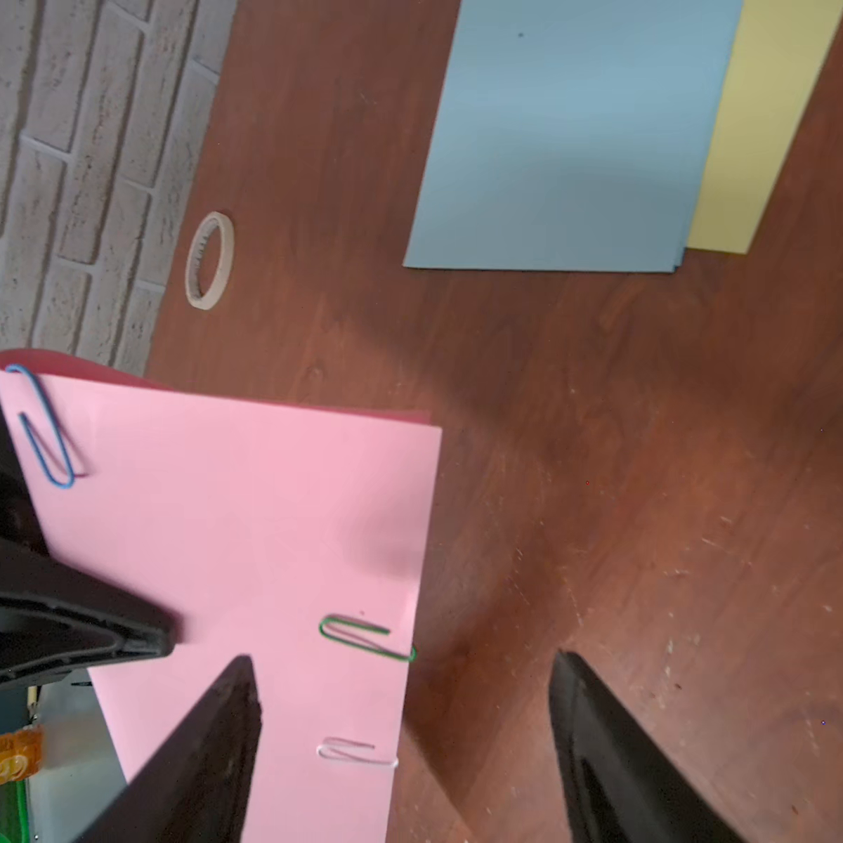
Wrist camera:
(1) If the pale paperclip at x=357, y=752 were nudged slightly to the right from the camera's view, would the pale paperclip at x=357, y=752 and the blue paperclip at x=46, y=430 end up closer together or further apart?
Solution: further apart
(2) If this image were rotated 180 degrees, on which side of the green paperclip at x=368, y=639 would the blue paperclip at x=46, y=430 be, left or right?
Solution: right
